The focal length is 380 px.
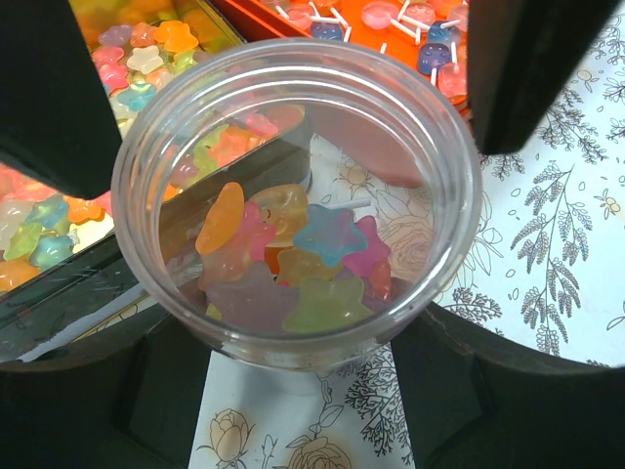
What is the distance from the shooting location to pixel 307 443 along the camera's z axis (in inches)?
6.11

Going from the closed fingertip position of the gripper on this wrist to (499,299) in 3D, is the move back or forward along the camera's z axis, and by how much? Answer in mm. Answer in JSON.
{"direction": "forward", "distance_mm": 30}

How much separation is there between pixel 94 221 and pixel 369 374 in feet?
0.502

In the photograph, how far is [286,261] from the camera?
4.40 inches

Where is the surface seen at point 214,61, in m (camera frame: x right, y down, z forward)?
(-0.019, -0.037, 0.079)

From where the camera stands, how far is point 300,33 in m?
0.174

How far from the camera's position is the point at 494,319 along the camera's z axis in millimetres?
175

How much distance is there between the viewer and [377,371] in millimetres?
166

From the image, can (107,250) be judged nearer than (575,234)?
Yes

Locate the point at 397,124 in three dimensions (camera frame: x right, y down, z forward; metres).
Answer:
(0.021, -0.026, 0.087)

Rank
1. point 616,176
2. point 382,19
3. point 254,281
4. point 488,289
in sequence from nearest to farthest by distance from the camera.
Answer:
point 254,281, point 488,289, point 616,176, point 382,19

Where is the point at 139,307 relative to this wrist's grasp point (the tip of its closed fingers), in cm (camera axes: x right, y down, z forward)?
(-7.7, 1.5, 3.1)

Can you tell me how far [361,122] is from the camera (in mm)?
95

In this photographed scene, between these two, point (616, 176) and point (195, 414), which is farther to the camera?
point (616, 176)

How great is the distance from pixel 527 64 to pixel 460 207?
0.033m

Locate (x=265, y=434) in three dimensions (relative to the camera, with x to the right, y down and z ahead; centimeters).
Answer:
(-1.6, 8.1, 15.7)

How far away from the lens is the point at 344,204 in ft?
0.391

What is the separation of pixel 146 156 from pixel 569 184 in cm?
21.8

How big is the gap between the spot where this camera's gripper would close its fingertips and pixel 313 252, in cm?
4.0

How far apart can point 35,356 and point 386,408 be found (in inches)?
6.04

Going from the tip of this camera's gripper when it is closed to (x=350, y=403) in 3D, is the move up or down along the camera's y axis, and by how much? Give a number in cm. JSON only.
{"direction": "down", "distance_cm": 5.2}

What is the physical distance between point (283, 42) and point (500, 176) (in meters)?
0.169

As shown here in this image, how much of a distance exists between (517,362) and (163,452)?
0.082 metres

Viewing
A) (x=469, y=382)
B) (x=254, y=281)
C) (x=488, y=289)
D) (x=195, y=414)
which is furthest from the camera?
(x=488, y=289)

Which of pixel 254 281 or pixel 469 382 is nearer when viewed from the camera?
pixel 469 382

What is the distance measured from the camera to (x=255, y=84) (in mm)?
87

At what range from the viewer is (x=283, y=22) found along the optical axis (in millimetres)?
177
